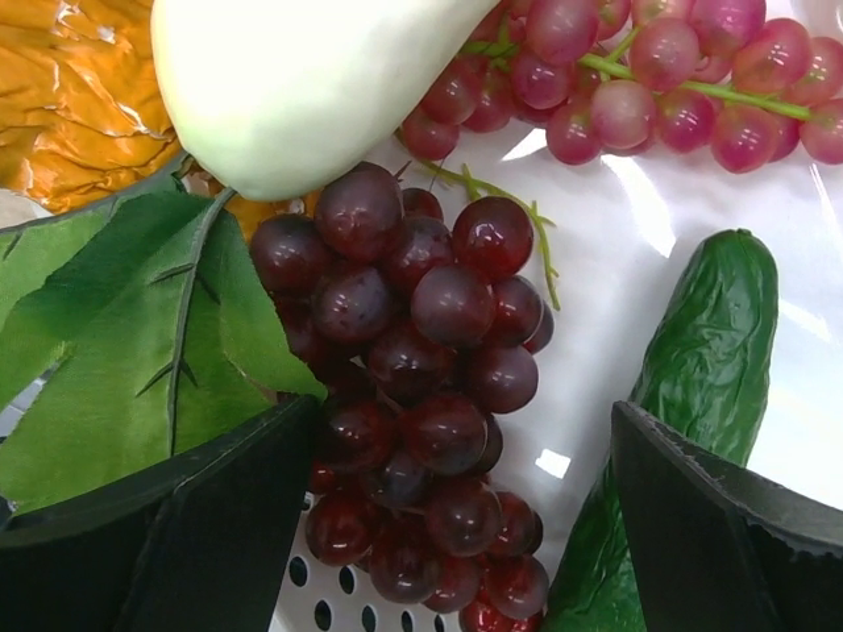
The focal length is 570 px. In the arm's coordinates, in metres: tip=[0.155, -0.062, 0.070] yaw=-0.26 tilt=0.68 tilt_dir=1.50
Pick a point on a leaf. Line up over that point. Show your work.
Leaf: at (108, 342)
Going straight down, the gripper lands at: (461, 412)
Gap right in the picture ≈ -0.065 m
Gap up in the picture ≈ 0.024 m
Picture right, in the arm's axes = (cos(yaw), sin(yaw)) = (cos(-0.26), sin(-0.26)) = (0.966, -0.257)
Picture up, in the arm's axes = (-sin(yaw), cos(yaw)) = (0.257, 0.966)
Move = gap right × picture right + gap up × picture up = -0.065 × (0.966, -0.257) + 0.024 × (0.257, 0.966) = (-0.057, 0.040) m
New position = tip + move = (0.155, -0.062) + (-0.057, 0.040) = (0.098, -0.022) m
Length of the move = √((-0.057)² + 0.040²) = 0.070 m
Lined up already (within 0.02 m)? 0.070 ≥ 0.02, so no
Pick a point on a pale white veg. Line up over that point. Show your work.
Pale white veg: at (293, 79)
Going straight down, the gripper lands at: (461, 412)
Gap right in the picture ≈ -0.024 m
Gap up in the picture ≈ 0.074 m
Picture right, in the arm's axes = (cos(yaw), sin(yaw)) = (cos(-0.26), sin(-0.26)) = (0.966, -0.257)
Picture up, in the arm's axes = (-sin(yaw), cos(yaw)) = (0.257, 0.966)
Move = gap right × picture right + gap up × picture up = -0.024 × (0.966, -0.257) + 0.074 × (0.257, 0.966) = (-0.004, 0.078) m
New position = tip + move = (0.155, -0.062) + (-0.004, 0.078) = (0.151, 0.016) m
Length of the move = √((-0.004)² + 0.078²) = 0.078 m
Lined up already (within 0.02 m)? 0.078 ≥ 0.02, so no
